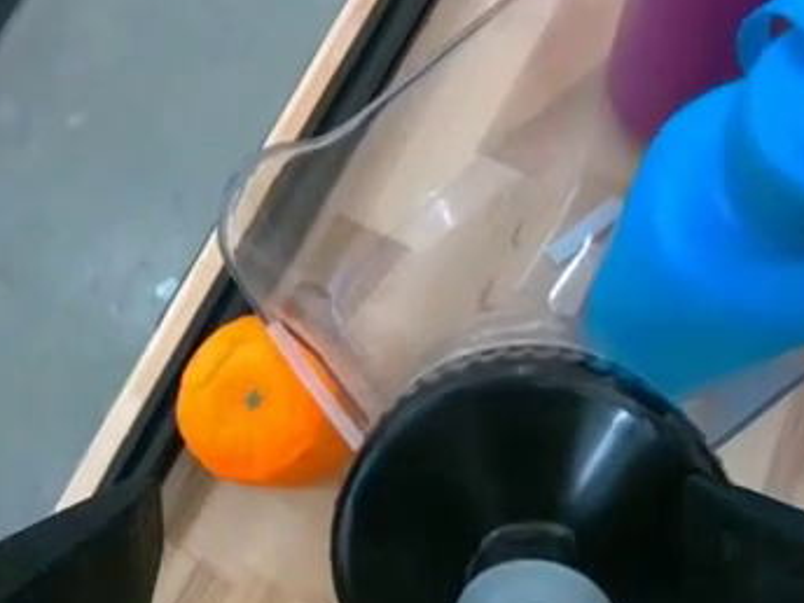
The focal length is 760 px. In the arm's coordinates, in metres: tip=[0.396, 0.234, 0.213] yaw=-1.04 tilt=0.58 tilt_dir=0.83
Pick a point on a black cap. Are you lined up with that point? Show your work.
Black cap: pixel (531, 569)
Going straight down, the gripper lands at: (435, 506)
Error right in the picture ≈ 0.014 m
Error up in the picture ≈ -0.009 m
Picture right, in the arm's axes = (cos(yaw), sin(yaw)) = (cos(-1.04), sin(-1.04)) = (0.506, -0.862)
Picture up, in the arm's axes = (-sin(yaw), cos(yaw)) = (0.862, 0.506)
Move = error right * picture right + error up * picture up = 0.014 * (0.506, -0.862) + (-0.009) * (0.862, 0.506) = (-0.001, -0.017) m
New position = tip + move = (0.396, 0.234) + (-0.001, -0.017) = (0.395, 0.217) m
Distance to move = sqrt((-0.001)^2 + (-0.017)^2) = 0.017 m
Lined up (within 0.02 m)? 0.017 < 0.02, so yes
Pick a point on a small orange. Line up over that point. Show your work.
Small orange: pixel (253, 403)
Going straight down, the gripper lands at: (435, 506)
Error right in the picture ≈ -0.085 m
Error up in the picture ≈ 0.044 m
Picture right, in the arm's axes = (cos(yaw), sin(yaw)) = (cos(-1.04), sin(-1.04)) = (0.506, -0.862)
Picture up, in the arm's axes = (-sin(yaw), cos(yaw)) = (0.862, 0.506)
Move = error right * picture right + error up * picture up = -0.085 * (0.506, -0.862) + 0.044 * (0.862, 0.506) = (-0.005, 0.096) m
New position = tip + move = (0.396, 0.234) + (-0.005, 0.096) = (0.391, 0.330) m
Distance to move = sqrt((-0.005)^2 + 0.096^2) = 0.096 m
Lined up before moving (within 0.02 m)? 0.096 >= 0.02, so no
